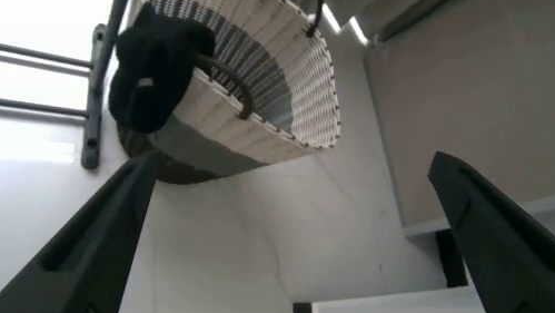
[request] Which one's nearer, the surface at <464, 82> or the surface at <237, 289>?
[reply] The surface at <237, 289>
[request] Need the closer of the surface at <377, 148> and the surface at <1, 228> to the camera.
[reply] The surface at <1, 228>
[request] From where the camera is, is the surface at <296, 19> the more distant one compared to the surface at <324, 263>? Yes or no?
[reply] No
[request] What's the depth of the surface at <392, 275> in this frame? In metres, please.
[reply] 1.321 m
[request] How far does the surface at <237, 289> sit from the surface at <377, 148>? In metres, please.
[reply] 0.835 m
